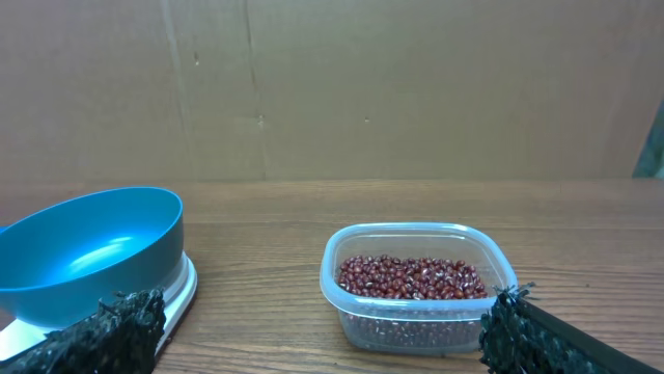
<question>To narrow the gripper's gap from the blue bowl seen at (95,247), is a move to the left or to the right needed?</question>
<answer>left</answer>
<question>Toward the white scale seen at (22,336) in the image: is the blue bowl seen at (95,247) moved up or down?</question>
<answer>down</answer>
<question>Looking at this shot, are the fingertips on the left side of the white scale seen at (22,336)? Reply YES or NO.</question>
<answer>NO</answer>
